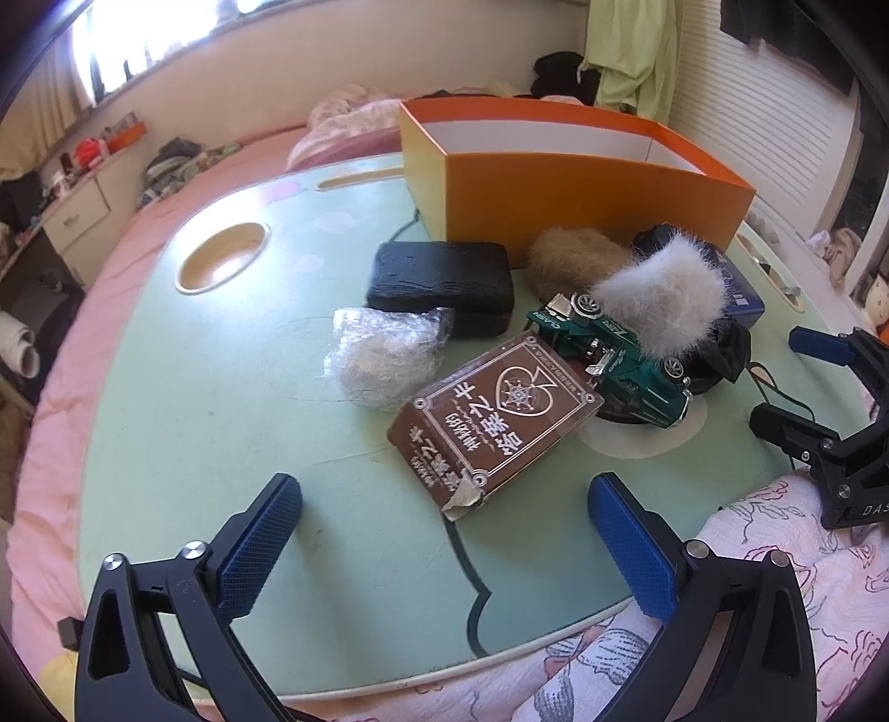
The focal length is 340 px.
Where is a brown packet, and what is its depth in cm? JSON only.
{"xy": [483, 422], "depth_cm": 10.3}
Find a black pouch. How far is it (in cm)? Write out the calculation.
Location: (421, 276)
Edges: (369, 288), (513, 290)
Size in pixels = sqrt((513 - 369)^2 + (290 - 288)^2) = 144 px
True size ≈ 5.5 cm
Depth = focal length * true size / size in pixels = 340 * 5.5 / 144 = 13.0 cm
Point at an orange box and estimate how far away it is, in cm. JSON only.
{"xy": [492, 169], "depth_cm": 11.7}
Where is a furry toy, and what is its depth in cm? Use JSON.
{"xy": [671, 296], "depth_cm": 8.9}
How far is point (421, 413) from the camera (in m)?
0.105
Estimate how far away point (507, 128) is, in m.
0.194
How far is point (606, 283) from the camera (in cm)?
11.8
